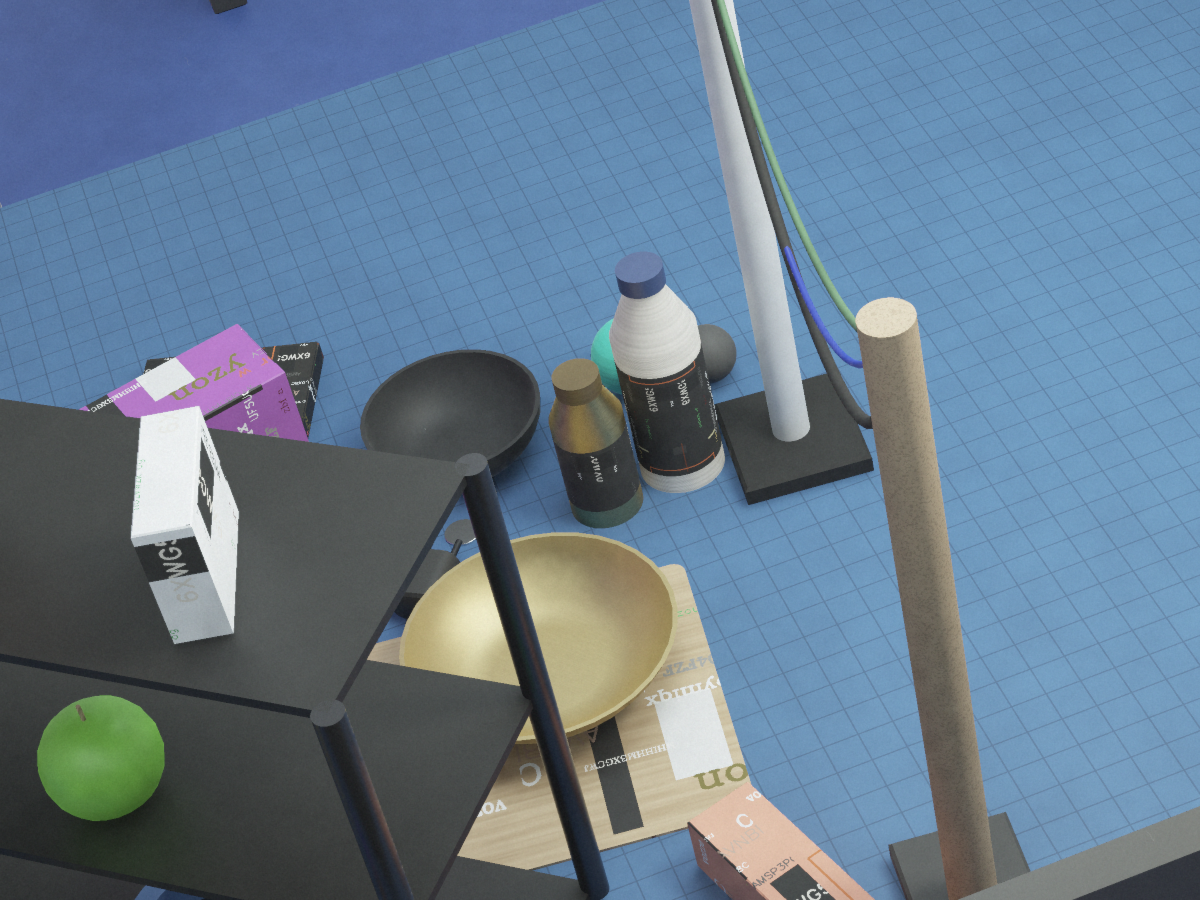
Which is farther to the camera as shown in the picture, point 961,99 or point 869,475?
point 961,99

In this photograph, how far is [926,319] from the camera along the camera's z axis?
1.909 metres

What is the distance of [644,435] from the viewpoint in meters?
1.802

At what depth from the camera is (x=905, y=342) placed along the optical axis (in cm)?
125.4

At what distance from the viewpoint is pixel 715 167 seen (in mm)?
2077

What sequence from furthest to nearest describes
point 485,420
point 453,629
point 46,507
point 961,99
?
point 961,99
point 485,420
point 453,629
point 46,507

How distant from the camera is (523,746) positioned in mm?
1689

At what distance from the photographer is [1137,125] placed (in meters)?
2.022

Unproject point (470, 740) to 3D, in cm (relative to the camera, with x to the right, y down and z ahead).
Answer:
(-6.7, 15.1, 147.0)

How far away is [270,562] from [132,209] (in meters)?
0.877

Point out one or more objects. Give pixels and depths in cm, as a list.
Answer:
- box (185, 525): 127.7 cm
- bowl (455, 409): 191.8 cm

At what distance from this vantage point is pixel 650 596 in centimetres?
172.7

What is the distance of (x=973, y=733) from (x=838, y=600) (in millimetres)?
303

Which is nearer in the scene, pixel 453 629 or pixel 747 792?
pixel 747 792

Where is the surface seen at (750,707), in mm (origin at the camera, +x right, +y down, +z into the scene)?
(89, 153, 1681)

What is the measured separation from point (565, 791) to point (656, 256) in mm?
374

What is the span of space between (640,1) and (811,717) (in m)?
0.789

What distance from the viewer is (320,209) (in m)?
2.129
